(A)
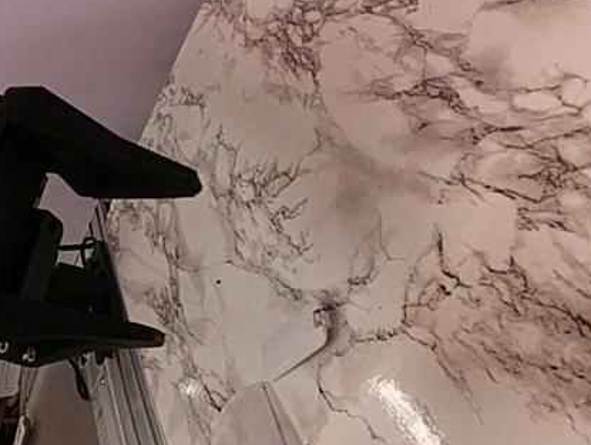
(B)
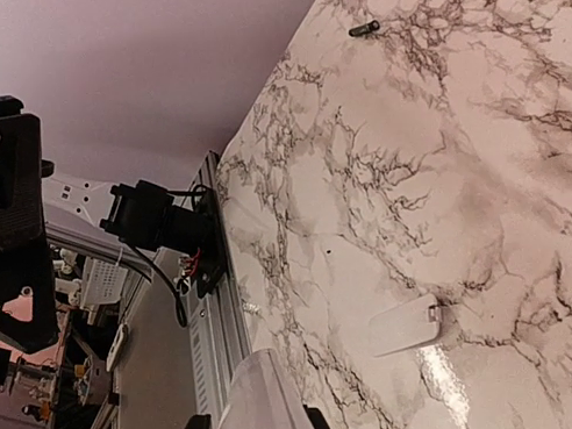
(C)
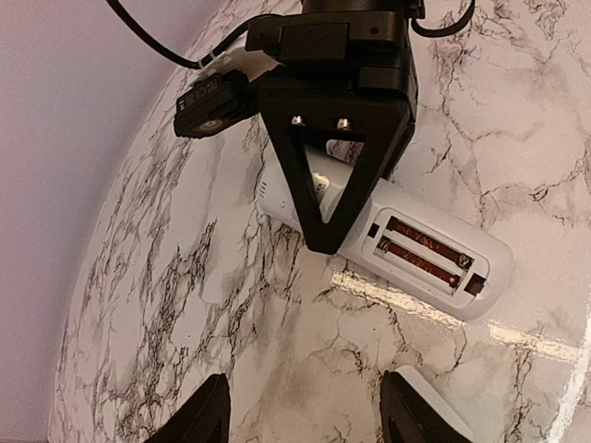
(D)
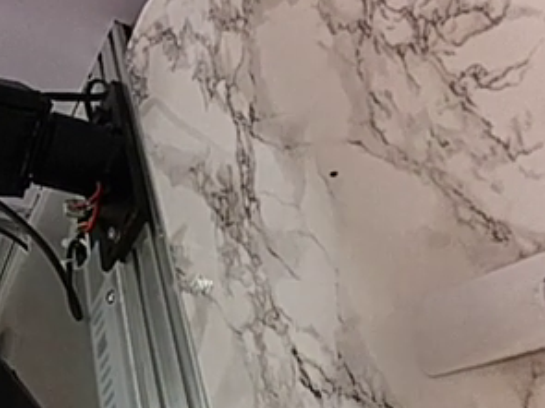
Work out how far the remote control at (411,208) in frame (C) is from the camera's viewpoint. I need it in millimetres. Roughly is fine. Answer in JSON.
{"value_mm": 138}
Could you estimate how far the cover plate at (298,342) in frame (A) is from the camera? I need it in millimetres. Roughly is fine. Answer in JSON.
{"value_mm": 266}
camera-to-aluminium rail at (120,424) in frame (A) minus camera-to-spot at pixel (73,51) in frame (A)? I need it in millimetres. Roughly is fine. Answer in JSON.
{"value_mm": -178}
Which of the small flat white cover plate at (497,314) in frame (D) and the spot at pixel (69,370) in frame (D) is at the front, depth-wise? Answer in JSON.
{"value": "small flat white cover plate at (497,314) in frame (D)"}
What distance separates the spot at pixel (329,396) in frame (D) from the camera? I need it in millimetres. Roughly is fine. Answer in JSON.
{"value_mm": 243}
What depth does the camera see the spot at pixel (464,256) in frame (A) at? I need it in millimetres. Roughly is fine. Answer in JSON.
{"value_mm": 201}
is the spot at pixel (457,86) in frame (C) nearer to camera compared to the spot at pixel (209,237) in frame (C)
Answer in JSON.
{"value": true}
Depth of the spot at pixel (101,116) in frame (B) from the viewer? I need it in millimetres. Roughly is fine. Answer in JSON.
{"value_mm": 645}
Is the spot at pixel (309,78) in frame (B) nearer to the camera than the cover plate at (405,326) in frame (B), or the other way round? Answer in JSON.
{"value": "cover plate at (405,326) in frame (B)"}
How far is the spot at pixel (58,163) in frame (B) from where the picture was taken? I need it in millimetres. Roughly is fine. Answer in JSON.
{"value_mm": 675}
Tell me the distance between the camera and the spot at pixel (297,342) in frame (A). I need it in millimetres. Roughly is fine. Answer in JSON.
{"value_mm": 267}
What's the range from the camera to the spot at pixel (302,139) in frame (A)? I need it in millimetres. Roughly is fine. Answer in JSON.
{"value_mm": 324}
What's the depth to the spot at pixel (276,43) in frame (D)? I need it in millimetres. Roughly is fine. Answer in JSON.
{"value_mm": 355}
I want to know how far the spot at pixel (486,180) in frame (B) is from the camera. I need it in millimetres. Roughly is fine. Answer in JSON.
{"value_mm": 220}
